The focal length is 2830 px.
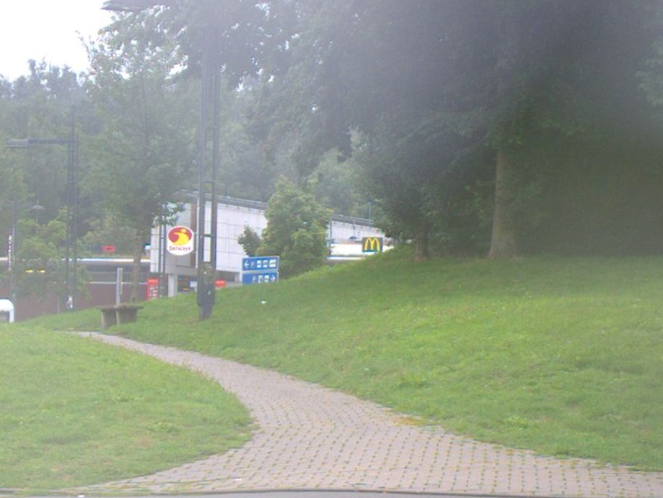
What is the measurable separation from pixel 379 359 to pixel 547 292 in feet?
20.4

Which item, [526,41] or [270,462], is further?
[526,41]

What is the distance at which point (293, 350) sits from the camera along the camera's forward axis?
3803 cm

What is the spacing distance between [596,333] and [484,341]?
6.00 ft

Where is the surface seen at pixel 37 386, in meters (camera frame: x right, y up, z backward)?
(-2.82, -1.31, -27.00)

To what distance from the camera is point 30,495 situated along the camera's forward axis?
2198 centimetres

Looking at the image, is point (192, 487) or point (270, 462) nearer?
point (192, 487)

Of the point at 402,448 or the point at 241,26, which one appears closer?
the point at 402,448

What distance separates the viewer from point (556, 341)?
31.3 metres

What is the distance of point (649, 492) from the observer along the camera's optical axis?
20.2 meters

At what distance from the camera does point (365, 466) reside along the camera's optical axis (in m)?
22.9

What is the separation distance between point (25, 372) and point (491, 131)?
60.0 feet

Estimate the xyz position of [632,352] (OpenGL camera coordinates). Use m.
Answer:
(3.14, -1.07, -29.81)

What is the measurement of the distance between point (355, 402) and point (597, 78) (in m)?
19.1

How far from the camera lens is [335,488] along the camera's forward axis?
20802mm

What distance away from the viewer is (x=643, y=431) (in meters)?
26.1

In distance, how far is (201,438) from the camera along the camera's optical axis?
24760 mm

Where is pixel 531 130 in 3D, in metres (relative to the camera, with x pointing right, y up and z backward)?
(3.27, 1.92, -46.64)

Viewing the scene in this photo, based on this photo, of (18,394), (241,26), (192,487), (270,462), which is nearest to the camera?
(192,487)

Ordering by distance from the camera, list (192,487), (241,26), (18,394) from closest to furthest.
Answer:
(192,487), (18,394), (241,26)

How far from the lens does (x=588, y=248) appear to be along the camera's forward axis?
50035mm

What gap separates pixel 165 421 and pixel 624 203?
25996 millimetres

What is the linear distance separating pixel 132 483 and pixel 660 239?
28173 millimetres
